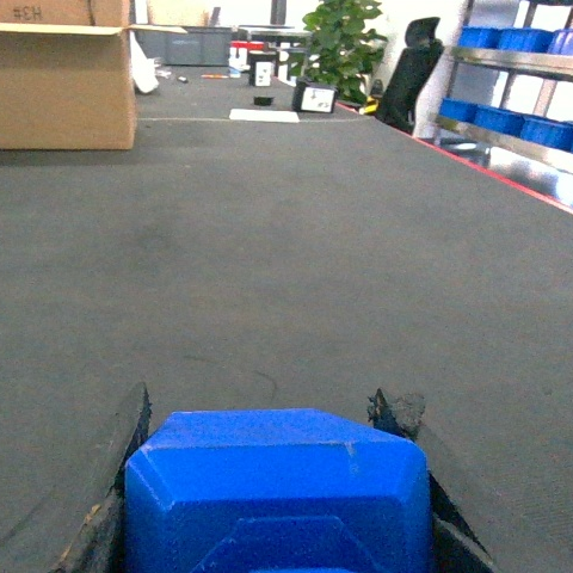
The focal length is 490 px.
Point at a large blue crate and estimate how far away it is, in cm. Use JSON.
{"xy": [232, 492], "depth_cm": 6.3}
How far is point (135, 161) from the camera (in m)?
1.037
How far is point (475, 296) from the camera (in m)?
0.589
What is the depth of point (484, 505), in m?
0.068
